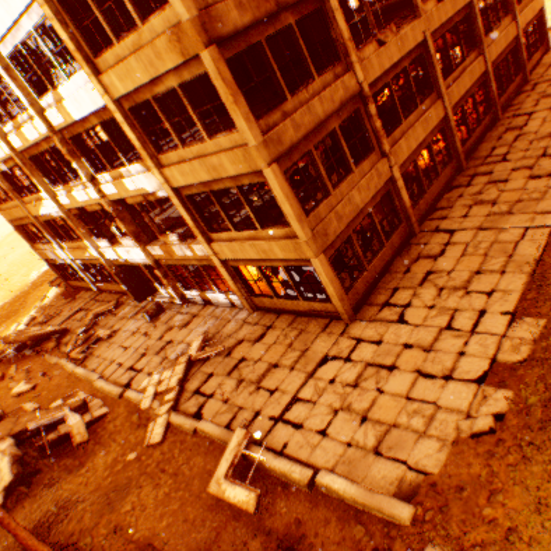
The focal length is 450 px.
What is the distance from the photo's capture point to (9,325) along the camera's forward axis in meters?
37.7

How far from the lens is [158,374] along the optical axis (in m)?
17.4

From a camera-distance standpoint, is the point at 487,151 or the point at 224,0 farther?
the point at 487,151

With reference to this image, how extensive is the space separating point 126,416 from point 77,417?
5.12ft

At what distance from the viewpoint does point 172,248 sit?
62.0 ft

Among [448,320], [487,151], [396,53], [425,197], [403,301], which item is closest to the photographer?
[448,320]

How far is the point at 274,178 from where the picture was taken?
12206mm

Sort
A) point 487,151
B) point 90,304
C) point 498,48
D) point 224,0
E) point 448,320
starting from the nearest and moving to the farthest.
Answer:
point 224,0
point 448,320
point 487,151
point 498,48
point 90,304

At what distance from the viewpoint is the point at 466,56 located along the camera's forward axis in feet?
64.8

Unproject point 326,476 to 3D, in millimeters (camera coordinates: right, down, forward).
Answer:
(1222, 4648, 10063)

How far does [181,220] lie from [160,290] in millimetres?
3883

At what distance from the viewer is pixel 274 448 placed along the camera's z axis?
11.7 m

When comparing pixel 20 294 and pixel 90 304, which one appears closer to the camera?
pixel 90 304

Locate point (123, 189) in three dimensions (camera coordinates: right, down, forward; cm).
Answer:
(-559, -321, 1807)

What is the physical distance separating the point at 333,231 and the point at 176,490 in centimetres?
860

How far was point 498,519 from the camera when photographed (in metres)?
7.10

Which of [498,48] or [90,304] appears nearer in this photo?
[498,48]

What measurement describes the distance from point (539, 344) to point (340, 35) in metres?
10.6

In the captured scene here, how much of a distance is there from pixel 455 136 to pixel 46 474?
787 inches

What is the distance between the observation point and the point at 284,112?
12.5 m

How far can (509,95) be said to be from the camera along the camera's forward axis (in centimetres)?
2311

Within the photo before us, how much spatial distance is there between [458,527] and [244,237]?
10.6m

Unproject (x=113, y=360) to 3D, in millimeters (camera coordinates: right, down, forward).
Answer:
(-6986, 3813, 20826)
